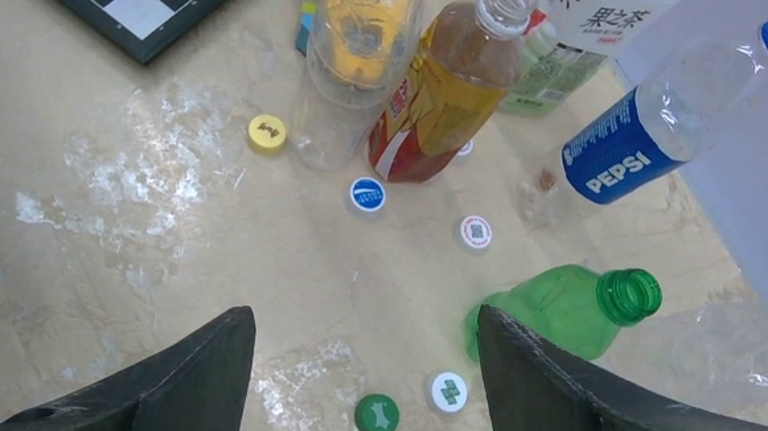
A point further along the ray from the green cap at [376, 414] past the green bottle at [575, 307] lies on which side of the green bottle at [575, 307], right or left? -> right
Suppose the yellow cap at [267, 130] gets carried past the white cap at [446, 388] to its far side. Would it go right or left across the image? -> right
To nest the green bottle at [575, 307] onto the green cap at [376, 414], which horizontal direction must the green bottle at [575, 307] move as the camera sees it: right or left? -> left
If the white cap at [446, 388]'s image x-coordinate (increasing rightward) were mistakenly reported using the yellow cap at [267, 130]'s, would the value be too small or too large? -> too small
